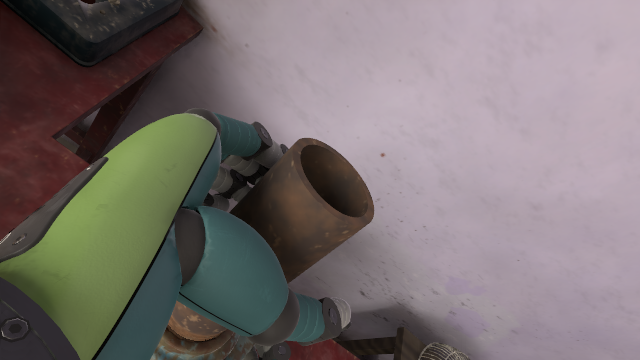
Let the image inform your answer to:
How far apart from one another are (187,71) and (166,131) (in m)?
0.78

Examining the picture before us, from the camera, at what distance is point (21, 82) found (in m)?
0.44

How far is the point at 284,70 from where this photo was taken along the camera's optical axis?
0.73m

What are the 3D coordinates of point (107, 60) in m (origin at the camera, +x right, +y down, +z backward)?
(-0.333, -0.187, -0.532)

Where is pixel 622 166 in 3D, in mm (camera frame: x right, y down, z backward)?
(587, -26, -660)

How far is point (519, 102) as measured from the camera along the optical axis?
0.63 metres

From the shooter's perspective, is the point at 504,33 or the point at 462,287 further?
the point at 462,287

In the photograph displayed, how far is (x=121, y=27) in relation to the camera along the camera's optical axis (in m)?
0.52

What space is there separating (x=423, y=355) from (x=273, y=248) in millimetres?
1198

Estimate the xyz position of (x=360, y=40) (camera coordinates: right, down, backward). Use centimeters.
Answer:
(7.6, -26.1, -63.7)

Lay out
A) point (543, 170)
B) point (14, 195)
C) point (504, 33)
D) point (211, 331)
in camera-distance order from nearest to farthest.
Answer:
point (211, 331) → point (14, 195) → point (504, 33) → point (543, 170)

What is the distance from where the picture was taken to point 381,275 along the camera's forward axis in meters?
1.16

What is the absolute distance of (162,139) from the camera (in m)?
0.11

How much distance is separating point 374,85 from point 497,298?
2.651ft

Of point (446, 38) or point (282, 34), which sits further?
point (282, 34)

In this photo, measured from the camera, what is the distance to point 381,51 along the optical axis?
2.100 feet

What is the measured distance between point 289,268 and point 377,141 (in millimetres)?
658

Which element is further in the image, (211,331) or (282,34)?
(282,34)

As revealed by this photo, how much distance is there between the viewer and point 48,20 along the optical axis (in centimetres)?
46.2

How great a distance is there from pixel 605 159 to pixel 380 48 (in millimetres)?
488

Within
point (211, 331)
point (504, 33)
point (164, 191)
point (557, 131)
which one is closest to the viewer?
point (164, 191)

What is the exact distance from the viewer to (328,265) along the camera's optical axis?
1.21 m

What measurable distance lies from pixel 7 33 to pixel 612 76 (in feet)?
2.96
